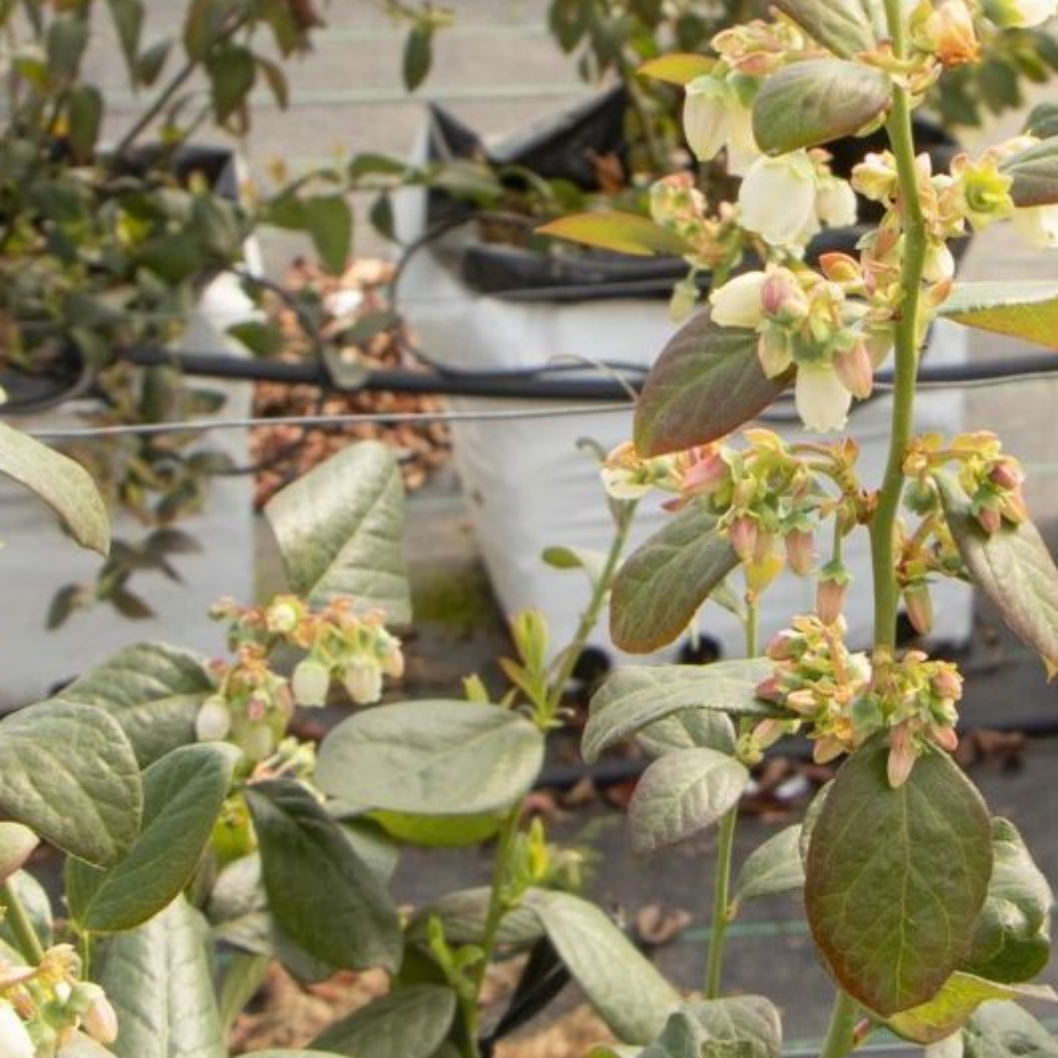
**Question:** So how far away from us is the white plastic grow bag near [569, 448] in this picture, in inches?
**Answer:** 53.2

